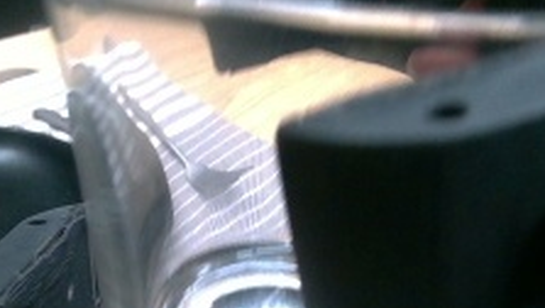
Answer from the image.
delta depth the point at 18,20 vs the point at 521,174? Tell me briefly.
Answer:
Around 2103 mm deeper.
delta depth the point at 23,1 vs the point at 28,108? Tell me briefly.
Answer:
Around 1735 mm deeper.
How distant is the point at 521,174 from the point at 338,184? Tell me briefly.
Answer:
13 mm or so.
